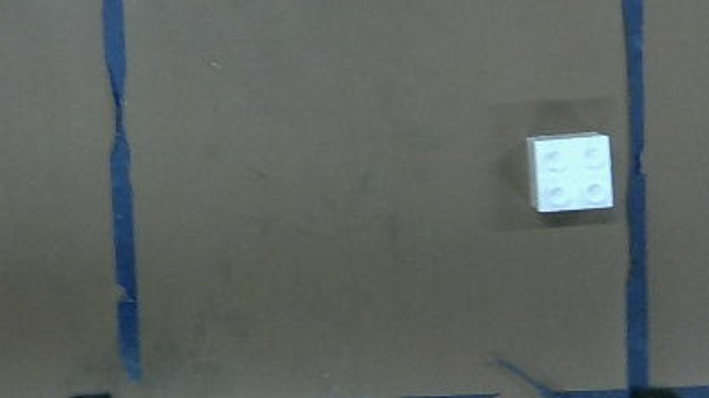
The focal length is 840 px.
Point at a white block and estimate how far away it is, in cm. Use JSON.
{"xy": [572, 180], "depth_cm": 36.7}
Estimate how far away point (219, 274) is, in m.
0.396
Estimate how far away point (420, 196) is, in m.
0.391
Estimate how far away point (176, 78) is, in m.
0.392
